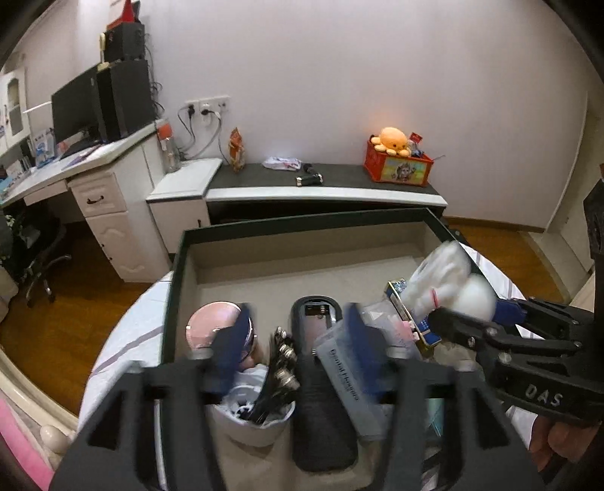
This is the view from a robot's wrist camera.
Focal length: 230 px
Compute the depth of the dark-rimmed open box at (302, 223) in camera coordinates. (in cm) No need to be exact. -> 23 cm
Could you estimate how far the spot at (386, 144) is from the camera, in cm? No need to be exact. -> 99 cm
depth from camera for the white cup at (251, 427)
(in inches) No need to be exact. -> 4 in
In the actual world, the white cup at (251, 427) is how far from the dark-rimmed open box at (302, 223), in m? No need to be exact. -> 0.18 m
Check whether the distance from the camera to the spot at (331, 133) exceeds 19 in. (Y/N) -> Y
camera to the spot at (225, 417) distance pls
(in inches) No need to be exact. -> 4 in
